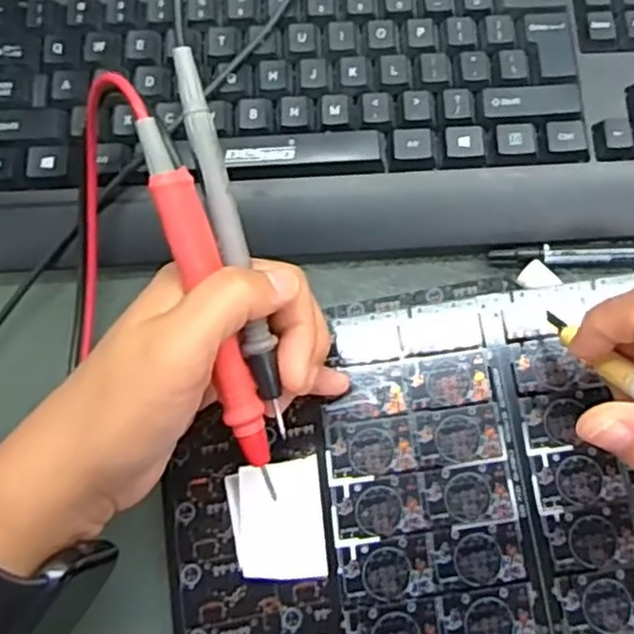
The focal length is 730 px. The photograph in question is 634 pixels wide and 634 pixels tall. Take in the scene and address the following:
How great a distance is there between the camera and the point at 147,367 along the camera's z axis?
0.802ft

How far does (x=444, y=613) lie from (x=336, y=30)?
0.263m

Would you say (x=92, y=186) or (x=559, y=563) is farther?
(x=92, y=186)

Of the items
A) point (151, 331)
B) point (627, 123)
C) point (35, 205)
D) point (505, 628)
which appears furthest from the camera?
point (35, 205)

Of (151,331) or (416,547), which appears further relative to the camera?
(416,547)

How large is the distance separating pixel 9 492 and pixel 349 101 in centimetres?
21.2

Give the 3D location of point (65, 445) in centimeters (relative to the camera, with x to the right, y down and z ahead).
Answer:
(-7.9, 4.0, 25.1)

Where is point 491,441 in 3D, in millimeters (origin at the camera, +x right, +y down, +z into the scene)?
(75, 53, 310)

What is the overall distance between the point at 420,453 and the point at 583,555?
0.251ft

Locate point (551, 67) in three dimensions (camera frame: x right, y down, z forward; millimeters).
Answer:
(113, -121, 333)

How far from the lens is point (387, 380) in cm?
32.5

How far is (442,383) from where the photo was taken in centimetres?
32.1

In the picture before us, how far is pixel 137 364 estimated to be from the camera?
0.245 m

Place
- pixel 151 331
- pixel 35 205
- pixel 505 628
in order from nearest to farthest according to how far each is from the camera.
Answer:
pixel 151 331 < pixel 505 628 < pixel 35 205

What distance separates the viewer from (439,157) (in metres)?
0.333

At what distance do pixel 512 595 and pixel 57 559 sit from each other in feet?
0.553

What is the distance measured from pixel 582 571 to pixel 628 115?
20.7 cm

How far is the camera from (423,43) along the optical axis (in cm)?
34.0

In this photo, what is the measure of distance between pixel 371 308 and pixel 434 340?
3.3cm

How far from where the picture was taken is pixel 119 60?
0.354m

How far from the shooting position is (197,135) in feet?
0.861

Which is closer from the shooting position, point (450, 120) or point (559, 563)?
point (559, 563)

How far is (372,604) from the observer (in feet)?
0.984
